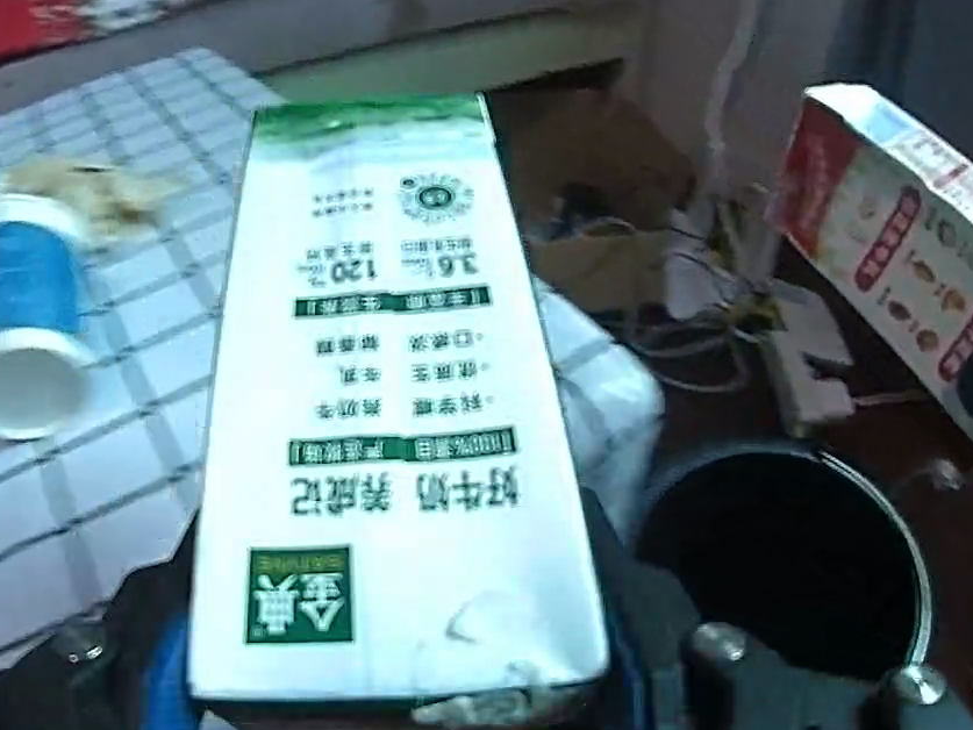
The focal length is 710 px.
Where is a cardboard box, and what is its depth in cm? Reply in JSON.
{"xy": [395, 564], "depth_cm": 8.8}
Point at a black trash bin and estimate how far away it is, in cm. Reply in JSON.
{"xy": [782, 543], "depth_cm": 50.3}
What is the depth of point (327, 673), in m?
0.079
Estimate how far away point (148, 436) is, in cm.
25.6
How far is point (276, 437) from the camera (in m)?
0.101
